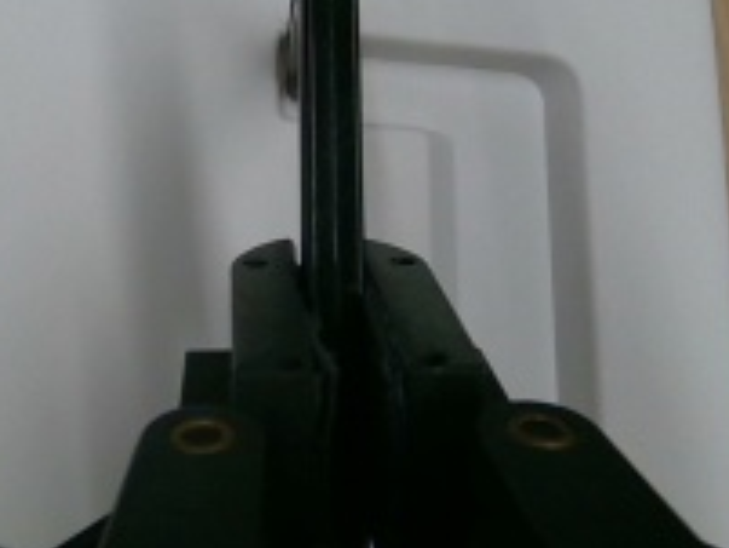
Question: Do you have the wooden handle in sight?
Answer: no

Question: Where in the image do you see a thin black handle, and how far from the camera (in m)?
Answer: (324, 88), 0.10m

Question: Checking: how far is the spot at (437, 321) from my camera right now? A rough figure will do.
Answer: roughly 0.09m

